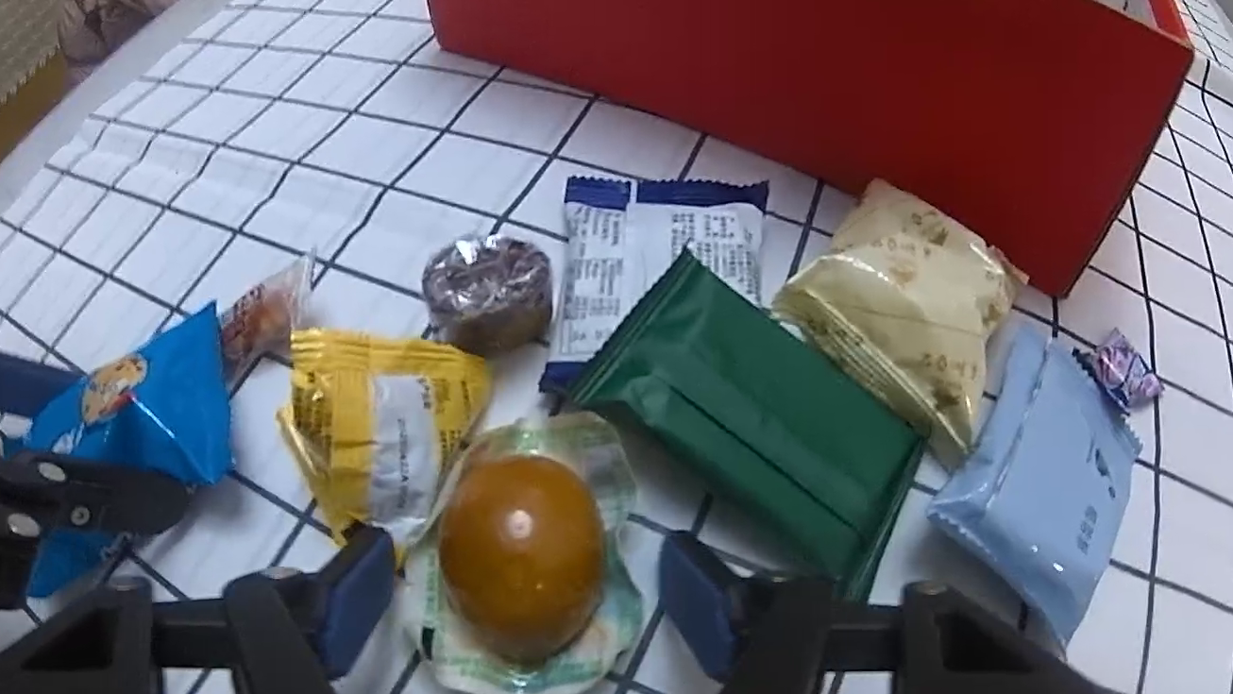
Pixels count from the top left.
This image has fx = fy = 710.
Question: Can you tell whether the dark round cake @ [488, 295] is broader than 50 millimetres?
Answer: No.

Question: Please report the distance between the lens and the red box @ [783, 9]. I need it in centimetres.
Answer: Approx. 18.3 centimetres.

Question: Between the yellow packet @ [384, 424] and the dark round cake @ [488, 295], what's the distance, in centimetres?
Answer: Approx. 4.5 centimetres.

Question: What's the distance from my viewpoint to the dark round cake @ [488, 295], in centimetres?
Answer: Approx. 18.1 centimetres.

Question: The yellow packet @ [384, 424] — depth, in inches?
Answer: Approx. 6.3 inches.

